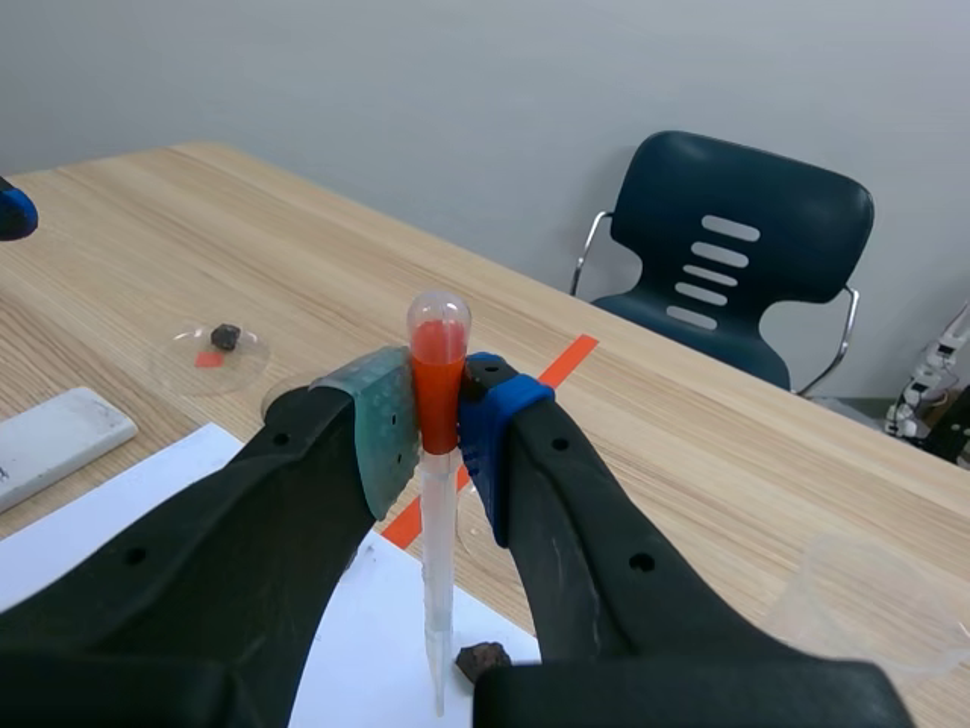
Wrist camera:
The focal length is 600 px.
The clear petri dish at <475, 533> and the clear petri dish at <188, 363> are 28cm apart.
